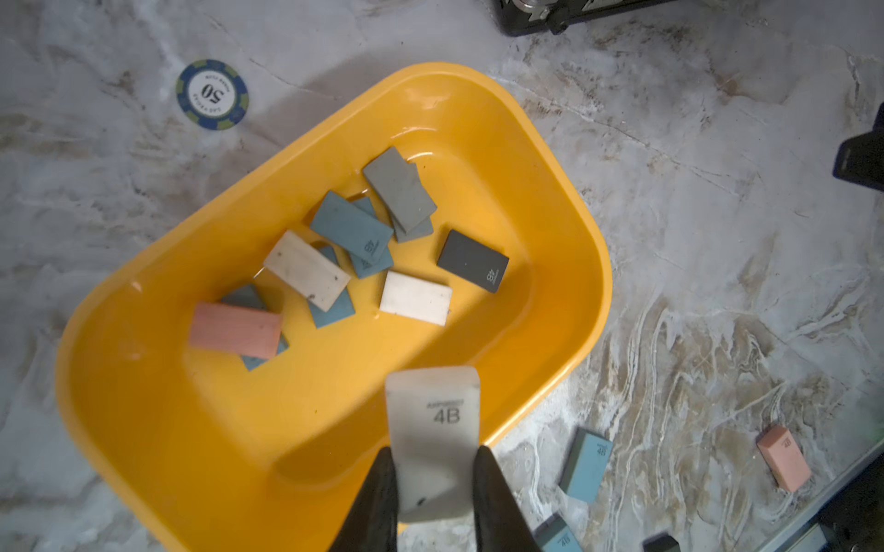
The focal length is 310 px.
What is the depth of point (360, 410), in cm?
20.5
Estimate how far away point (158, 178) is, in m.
0.189
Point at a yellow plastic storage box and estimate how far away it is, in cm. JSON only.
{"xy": [550, 216], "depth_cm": 18.3}
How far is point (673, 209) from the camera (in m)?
0.247
